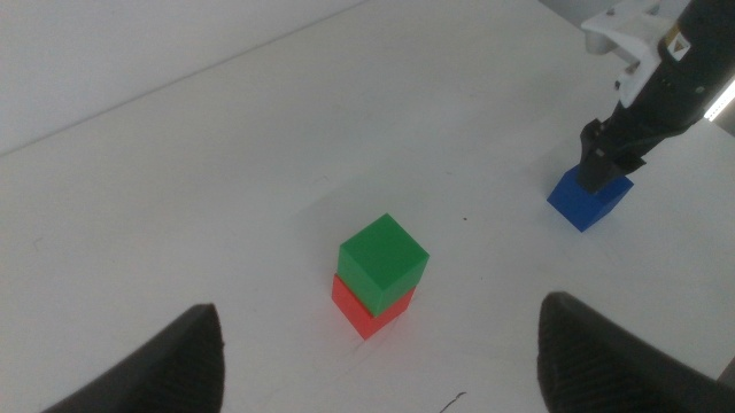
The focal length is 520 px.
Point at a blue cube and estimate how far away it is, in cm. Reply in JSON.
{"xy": [582, 207], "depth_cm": 53.7}
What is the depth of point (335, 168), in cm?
59.7
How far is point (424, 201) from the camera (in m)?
0.57
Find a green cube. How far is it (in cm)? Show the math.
Location: (384, 258)
Edge pixels: (350, 288), (411, 237)
Apparent span = sqrt((411 - 350)**2 + (288 - 237)**2) = 80 px
Actual span ~ 6.5 cm
Distance = focal length * actual span / apparent span = 520 * 6.5 / 80 = 42.2 cm
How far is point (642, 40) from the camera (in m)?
0.40
